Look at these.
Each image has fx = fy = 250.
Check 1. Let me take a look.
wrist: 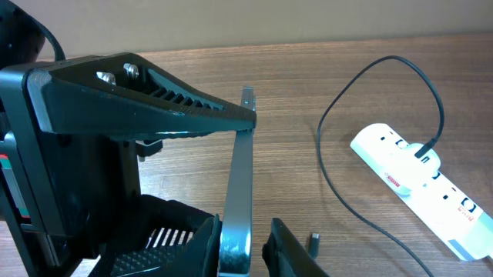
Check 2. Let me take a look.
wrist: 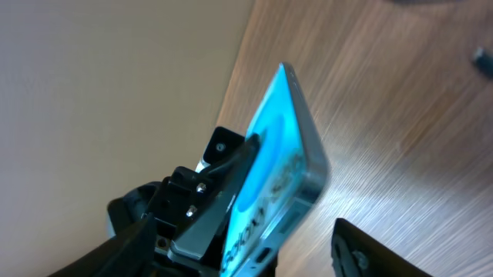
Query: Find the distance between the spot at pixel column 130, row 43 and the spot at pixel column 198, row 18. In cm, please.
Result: 13.5 centimetres
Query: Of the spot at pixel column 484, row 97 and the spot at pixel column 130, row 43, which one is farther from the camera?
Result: the spot at pixel column 130, row 43
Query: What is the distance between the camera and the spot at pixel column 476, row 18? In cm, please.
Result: 25.2 centimetres
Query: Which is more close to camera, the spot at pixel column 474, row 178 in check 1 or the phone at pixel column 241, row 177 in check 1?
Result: the phone at pixel column 241, row 177 in check 1
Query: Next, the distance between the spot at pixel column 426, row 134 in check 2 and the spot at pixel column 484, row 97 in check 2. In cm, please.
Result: 6.2 centimetres
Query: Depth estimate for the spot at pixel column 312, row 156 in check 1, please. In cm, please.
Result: 39.8 centimetres
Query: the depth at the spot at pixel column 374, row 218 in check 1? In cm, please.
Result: 34.6 centimetres
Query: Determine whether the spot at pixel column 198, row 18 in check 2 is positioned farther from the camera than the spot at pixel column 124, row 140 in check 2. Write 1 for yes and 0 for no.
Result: 0
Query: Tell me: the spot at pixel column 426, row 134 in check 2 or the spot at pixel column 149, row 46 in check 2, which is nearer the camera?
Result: the spot at pixel column 426, row 134 in check 2
